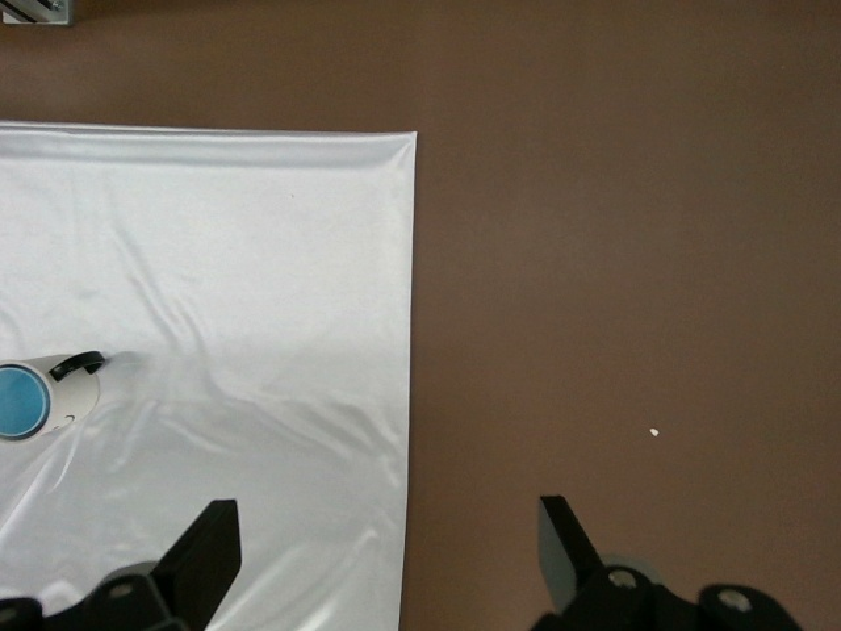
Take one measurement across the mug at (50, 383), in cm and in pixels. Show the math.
Actual span: about 8.5 cm
Edges: (47, 357), (56, 430)
Span in the image = sqrt((56 - 47)^2 + (430 - 357)^2) = 74 px
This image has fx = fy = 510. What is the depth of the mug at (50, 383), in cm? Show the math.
Depth = focal length * actual span / span in the image = 510 * 8.5 / 74 = 58.6 cm
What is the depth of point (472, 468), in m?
0.64
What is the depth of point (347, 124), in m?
0.62
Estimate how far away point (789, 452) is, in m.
0.62
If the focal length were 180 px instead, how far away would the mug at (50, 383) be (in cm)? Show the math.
Depth = focal length * actual span / span in the image = 180 * 8.5 / 74 = 20.7 cm
